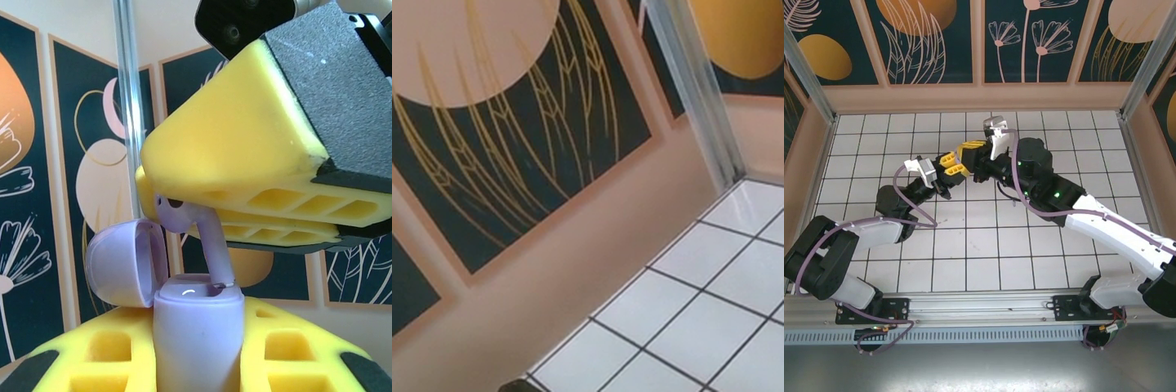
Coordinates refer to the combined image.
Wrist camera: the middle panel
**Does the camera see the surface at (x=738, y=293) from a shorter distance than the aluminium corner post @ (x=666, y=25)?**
Yes.

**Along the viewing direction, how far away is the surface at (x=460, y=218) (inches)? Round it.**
27 in.

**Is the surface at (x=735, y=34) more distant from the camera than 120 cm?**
No.

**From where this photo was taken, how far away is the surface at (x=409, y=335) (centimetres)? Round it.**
68 cm.

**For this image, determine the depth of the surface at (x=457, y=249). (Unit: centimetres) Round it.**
70 cm.

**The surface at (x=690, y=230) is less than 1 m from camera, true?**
Yes.

